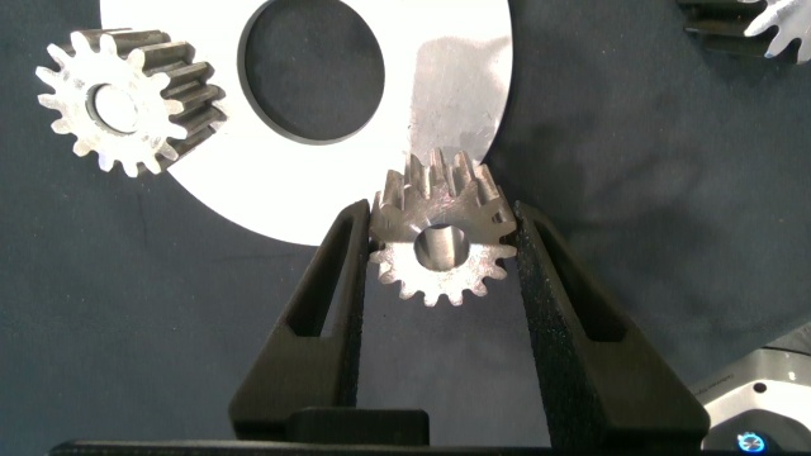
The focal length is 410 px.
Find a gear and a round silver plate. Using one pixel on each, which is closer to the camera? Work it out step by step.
Gear: at (133, 96), depth ≈ 11.5 cm
Round silver plate: at (276, 179), depth ≈ 16.0 cm
Compare the depths: 11.5 < 16.0
Answer: gear
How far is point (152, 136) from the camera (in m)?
0.120
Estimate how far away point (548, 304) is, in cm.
9.0
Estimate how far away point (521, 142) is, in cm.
16.1
